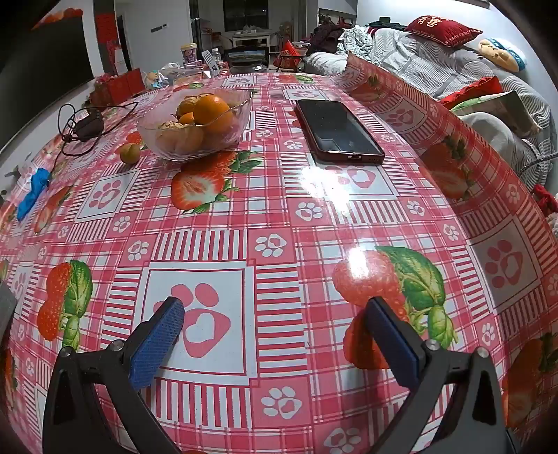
<question>Not the pixel distance, the real one: how far is the surface at x=103, y=239 from the surface at x=383, y=106?</question>
<answer>41.4 cm</answer>
<question>Distance of the surface at x=129, y=333 from the lens?</question>
<answer>9.9 cm</answer>
<question>Camera-to-surface at x=103, y=239 range?</question>
<answer>14.1 cm</answer>
<question>distance between the surface at x=417, y=256 and the surface at x=163, y=354?</question>
<answer>16.8 cm</answer>
